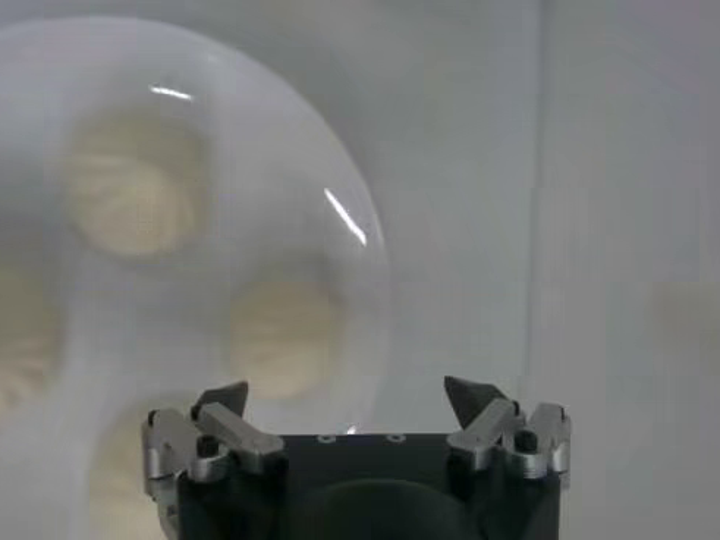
Prompt: At which pixel can you see a baozi, and how far away, in cm?
Response: (282, 338), 32.6 centimeters

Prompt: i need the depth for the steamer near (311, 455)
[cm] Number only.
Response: can't see any steamer

Prompt: what depth is point (395, 364) at
[cm] Number only.
Response: 38.9

